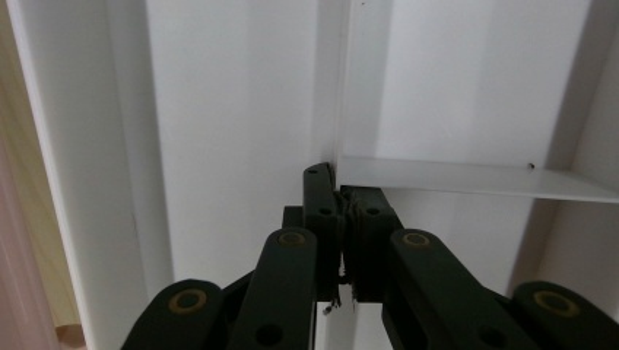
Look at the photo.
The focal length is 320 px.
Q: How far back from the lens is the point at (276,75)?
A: 13 centimetres.
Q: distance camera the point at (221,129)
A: 15 centimetres.
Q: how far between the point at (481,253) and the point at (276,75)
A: 14 centimetres.
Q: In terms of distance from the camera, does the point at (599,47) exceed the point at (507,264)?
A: No.
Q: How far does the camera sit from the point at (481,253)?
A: 17 centimetres.
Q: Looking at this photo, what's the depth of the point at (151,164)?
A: 15 centimetres.
